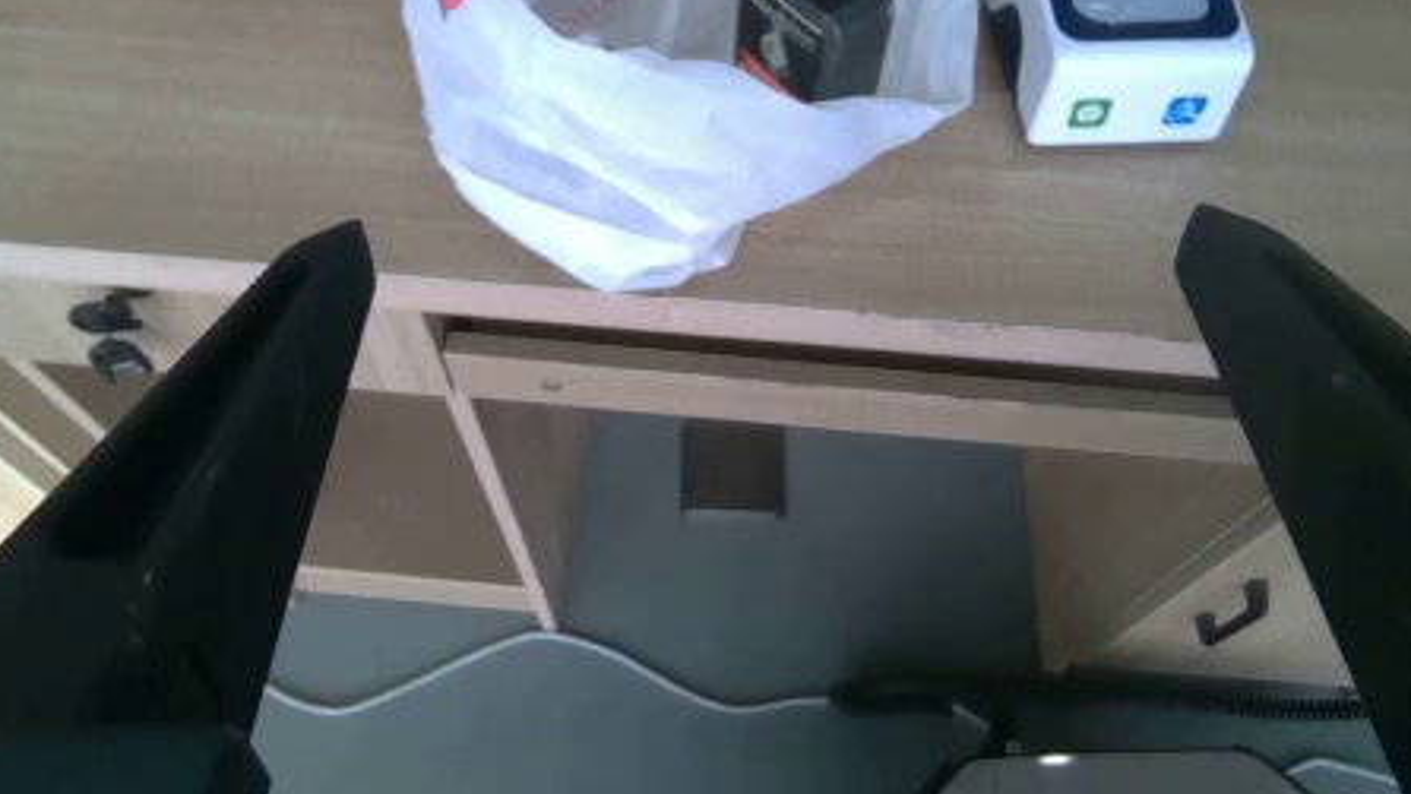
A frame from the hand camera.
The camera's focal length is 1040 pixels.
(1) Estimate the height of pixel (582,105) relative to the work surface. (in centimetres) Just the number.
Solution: 8.2
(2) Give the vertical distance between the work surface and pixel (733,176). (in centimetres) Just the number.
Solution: 5.1
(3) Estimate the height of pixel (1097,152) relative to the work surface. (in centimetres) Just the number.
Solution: 0.0
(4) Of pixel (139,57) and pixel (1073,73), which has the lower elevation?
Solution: pixel (139,57)
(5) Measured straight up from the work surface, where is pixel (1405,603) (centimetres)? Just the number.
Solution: 29.3
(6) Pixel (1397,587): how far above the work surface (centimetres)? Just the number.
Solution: 29.3
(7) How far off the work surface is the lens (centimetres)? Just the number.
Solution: 38.0
